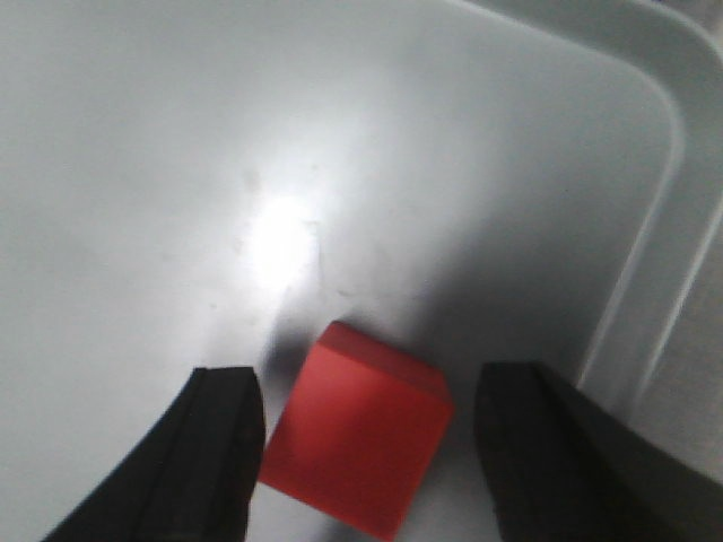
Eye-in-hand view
1. Along the viewing direction, how far away is point <522, 19>, in m? No need to be exact.
The depth of point <522, 19> is 0.16 meters.
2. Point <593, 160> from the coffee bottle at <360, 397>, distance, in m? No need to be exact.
This image doesn't seem to have a coffee bottle in it.
3. How far is the red block from me, looking through this camera, in m? No need to be exact.
In this image, the depth of the red block is roughly 0.13 meters.
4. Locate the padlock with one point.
I don't see the padlock anywhere in the frame.
